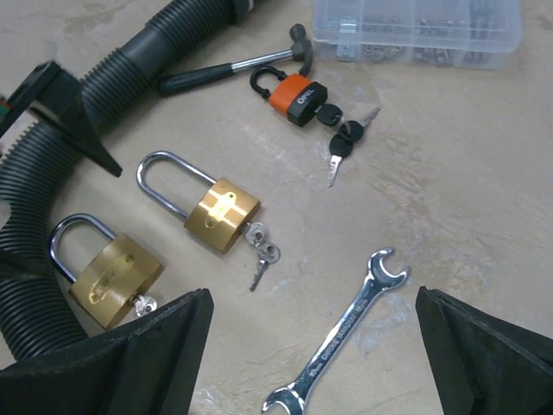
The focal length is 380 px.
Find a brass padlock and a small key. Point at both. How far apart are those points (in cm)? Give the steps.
Brass padlock: at (117, 277), depth ≈ 31.9 cm
Small key: at (268, 251), depth ≈ 33.7 cm
Gap in the image plane ≈ 12.8 cm
Depth gap = 33.7 − 31.9 = 1.8 cm
Total distance = √(gap in the image plane² + depth gap²) = √(12.8² + 1.8²) = 12.9 cm
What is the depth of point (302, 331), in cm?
31.5
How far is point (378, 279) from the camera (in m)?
0.32
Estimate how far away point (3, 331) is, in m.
0.29
